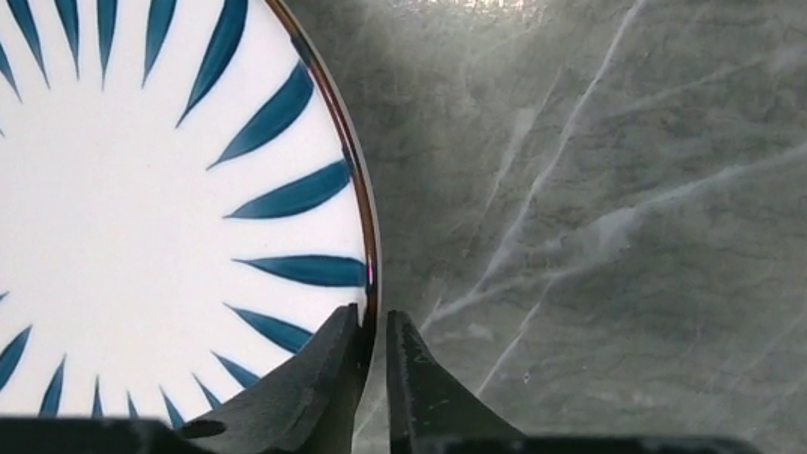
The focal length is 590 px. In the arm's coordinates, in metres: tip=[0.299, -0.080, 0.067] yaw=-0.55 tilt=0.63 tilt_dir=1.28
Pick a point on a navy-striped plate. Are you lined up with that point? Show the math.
Navy-striped plate: pixel (146, 217)
Spot straight below the gripper: (385, 301)
Error right in the image ≈ -0.082 m
Error up in the image ≈ 0.017 m
Image right, in the arm's axes = (cos(yaw), sin(yaw)) = (cos(-0.55), sin(-0.55)) = (0.853, -0.523)
Image up, in the arm's axes = (-sin(yaw), cos(yaw)) = (0.523, 0.853)
Move = error right × image right + error up × image up = -0.082 × (0.853, -0.523) + 0.017 × (0.523, 0.853) = (-0.061, 0.057) m
New position = tip + move = (0.299, -0.080) + (-0.061, 0.057) = (0.238, -0.023) m
Distance to move = √((-0.061)² + 0.057²) = 0.083 m
Lined up (within 0.02 m)? 0.083 ≥ 0.02, so no
